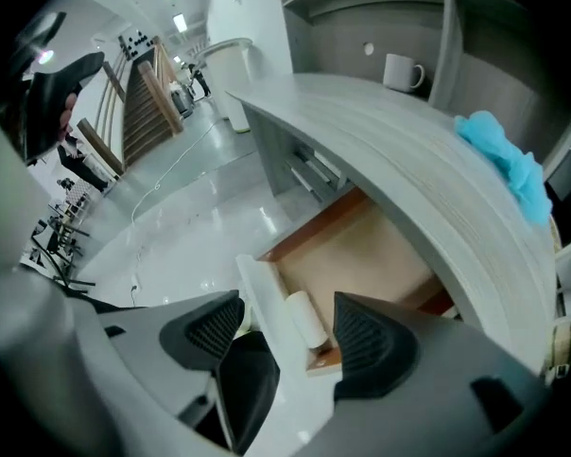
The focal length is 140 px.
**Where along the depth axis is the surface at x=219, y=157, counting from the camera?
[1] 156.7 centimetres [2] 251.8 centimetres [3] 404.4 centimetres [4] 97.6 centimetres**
[4]

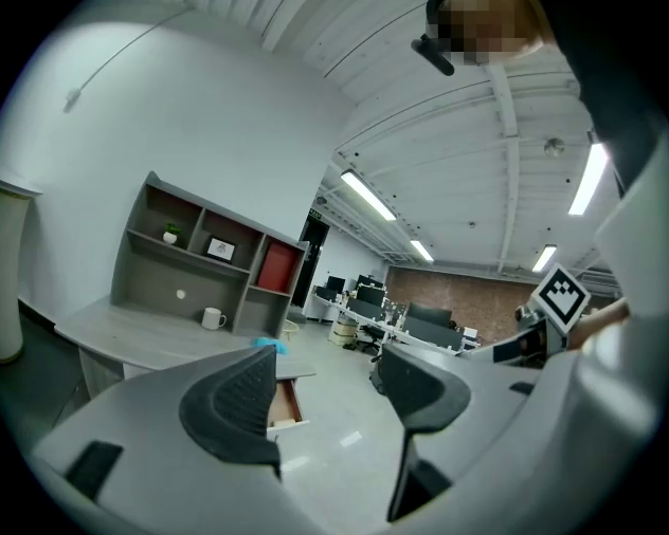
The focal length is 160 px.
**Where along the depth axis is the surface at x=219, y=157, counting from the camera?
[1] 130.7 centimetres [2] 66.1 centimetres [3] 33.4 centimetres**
[2]

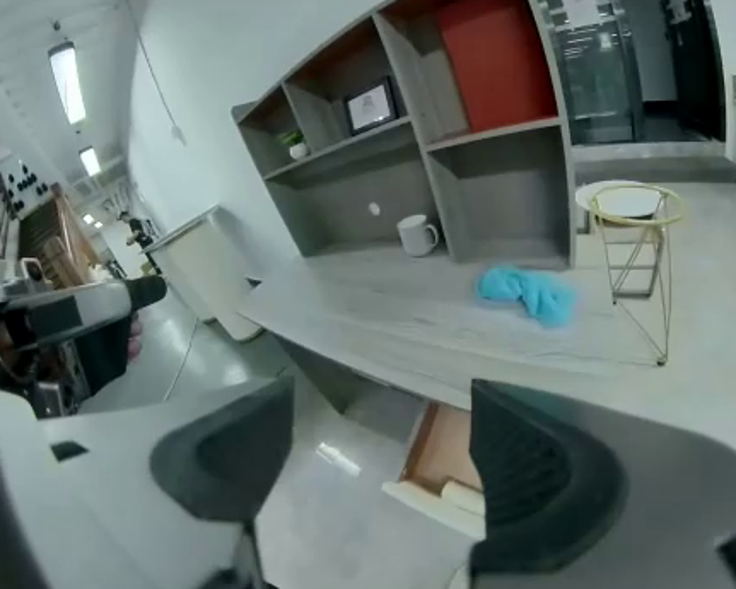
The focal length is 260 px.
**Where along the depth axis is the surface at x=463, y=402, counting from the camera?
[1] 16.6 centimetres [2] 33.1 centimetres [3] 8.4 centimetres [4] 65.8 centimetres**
[2]

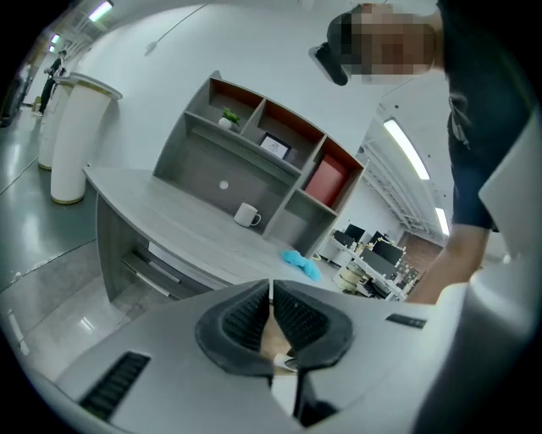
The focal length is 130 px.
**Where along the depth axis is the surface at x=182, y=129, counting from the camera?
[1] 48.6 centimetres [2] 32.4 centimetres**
[1]

